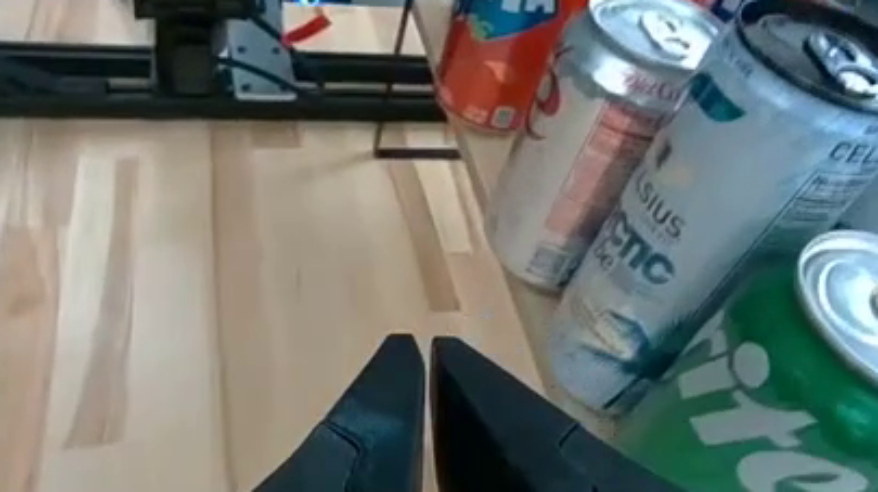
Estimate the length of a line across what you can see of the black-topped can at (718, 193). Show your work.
Actual span ≈ 15.7 cm
Opposite edges: (554, 374), (870, 26)
Span in the image = √((870 − 554)² + (374 − 26)²) = 470 px
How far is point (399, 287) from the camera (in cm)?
49.8
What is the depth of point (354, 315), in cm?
47.6
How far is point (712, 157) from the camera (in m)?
0.194
